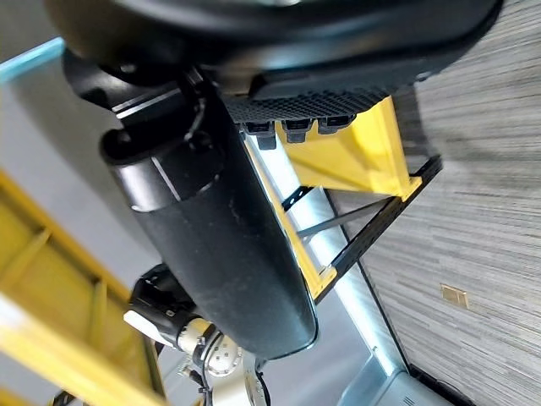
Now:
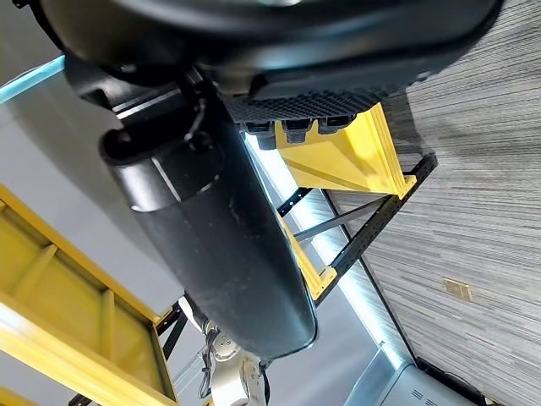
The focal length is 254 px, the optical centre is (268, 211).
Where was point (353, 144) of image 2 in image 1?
[360, 142]
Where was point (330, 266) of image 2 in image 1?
[330, 265]
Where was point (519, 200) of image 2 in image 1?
[523, 208]
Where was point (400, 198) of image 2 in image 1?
[403, 200]
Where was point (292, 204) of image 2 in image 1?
[292, 202]
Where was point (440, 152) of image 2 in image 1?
[446, 155]
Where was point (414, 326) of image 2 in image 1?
[408, 332]
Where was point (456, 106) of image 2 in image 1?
[465, 109]
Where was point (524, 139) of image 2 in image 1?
[532, 146]
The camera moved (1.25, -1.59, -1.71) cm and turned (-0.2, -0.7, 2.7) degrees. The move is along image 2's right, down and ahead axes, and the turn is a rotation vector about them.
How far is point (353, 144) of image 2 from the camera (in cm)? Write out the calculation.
In image 1: (360, 142)
Lens distortion: small
Without the rotation = (360, 142) rotated by (0.2, 0.7, -2.7) degrees = (360, 136)
Parallax in y = 136 − 144 = -8 px, too small to triangulate
Depth by eye ≈ 74.8 cm
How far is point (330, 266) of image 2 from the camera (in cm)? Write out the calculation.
In image 1: (330, 265)
Lens distortion: small
Without the rotation = (330, 265) rotated by (0.2, 0.7, -2.7) degrees = (336, 261)
Parallax in x = 336 − 330 = 6 px, too small to triangulate
Depth by eye ≈ 67.6 cm
